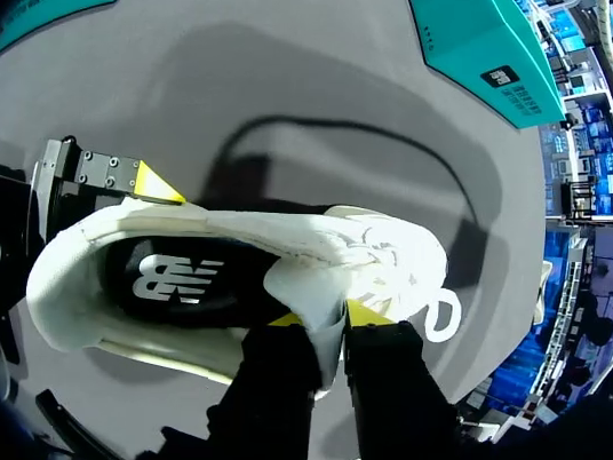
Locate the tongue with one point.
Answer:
[329,294]

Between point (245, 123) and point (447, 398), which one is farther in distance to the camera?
point (447, 398)

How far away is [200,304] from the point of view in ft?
0.458

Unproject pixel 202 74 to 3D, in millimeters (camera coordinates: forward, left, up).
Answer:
(161, 92, 127)

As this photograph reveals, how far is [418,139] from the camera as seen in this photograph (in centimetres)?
24.4

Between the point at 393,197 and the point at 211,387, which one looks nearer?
the point at 211,387

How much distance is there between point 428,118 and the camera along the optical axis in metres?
0.250

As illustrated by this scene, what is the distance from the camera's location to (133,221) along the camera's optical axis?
0.391ft

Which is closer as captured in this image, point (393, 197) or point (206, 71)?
point (206, 71)

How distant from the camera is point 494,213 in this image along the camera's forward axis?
1.048 ft

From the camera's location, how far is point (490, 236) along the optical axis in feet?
1.035

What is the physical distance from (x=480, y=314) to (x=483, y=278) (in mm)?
69

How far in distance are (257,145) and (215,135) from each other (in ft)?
0.118

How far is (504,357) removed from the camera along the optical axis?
41.7 centimetres

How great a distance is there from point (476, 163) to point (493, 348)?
0.410 metres

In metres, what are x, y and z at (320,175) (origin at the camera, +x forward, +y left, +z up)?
(0.205, -0.012, 0.047)

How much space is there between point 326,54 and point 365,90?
0.057 metres

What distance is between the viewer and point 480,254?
0.307 metres
